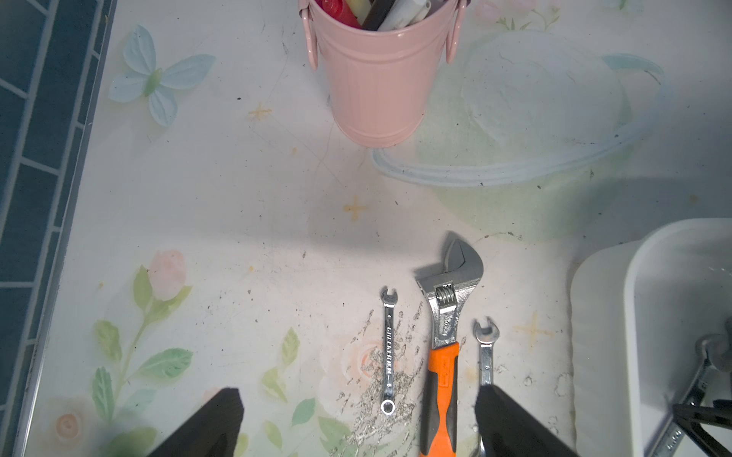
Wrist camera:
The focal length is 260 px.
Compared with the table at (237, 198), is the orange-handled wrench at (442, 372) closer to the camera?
yes

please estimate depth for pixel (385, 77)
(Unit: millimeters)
~166 mm

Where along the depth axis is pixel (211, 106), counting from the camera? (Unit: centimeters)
~27.0 cm

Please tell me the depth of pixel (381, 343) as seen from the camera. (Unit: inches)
~9.1 in

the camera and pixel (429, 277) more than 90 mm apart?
yes

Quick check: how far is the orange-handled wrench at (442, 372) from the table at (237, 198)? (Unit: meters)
~0.241 m

